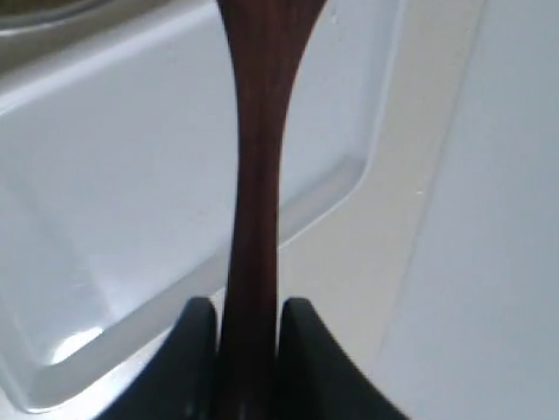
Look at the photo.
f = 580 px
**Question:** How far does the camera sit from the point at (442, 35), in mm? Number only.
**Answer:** 408

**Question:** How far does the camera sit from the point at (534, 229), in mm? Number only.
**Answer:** 499

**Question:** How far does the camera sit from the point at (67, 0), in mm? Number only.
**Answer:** 123

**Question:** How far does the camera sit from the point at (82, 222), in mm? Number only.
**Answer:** 254

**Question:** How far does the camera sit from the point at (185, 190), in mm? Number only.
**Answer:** 294

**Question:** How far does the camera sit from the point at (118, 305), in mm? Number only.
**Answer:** 309

